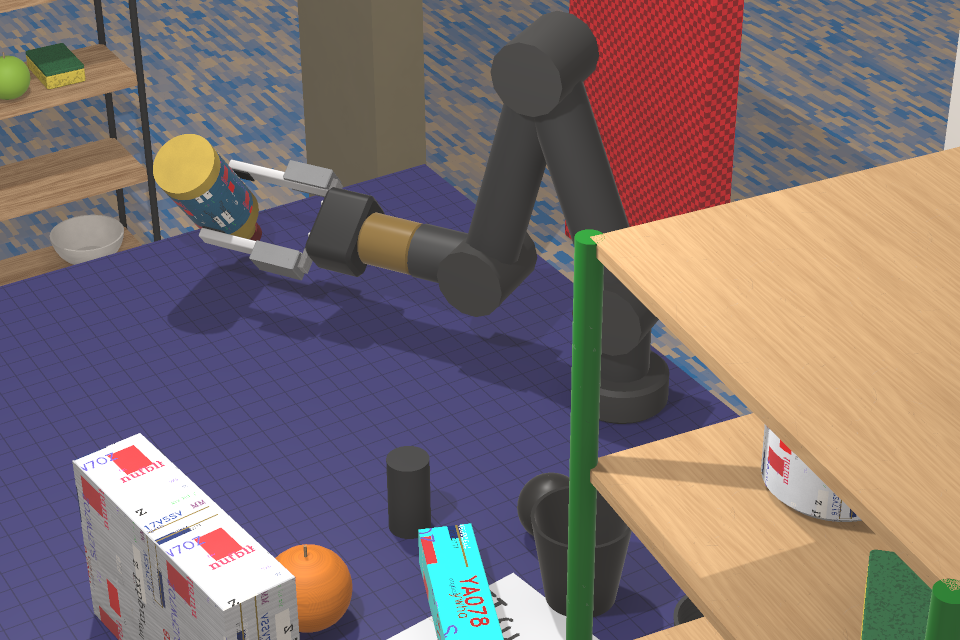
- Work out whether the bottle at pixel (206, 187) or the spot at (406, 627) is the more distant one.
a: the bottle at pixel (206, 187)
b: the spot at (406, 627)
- a
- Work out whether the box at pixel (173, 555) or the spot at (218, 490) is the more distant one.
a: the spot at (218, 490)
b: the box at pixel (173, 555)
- a
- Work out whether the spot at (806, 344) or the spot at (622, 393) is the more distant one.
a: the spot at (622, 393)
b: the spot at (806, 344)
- a
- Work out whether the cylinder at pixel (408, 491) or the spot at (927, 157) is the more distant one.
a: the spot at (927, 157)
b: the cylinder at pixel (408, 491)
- b
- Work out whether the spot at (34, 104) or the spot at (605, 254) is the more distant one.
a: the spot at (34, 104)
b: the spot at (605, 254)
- a
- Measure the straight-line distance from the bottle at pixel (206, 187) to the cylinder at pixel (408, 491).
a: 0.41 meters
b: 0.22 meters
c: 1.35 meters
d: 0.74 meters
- a
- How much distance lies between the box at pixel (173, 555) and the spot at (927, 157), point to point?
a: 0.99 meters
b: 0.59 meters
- b
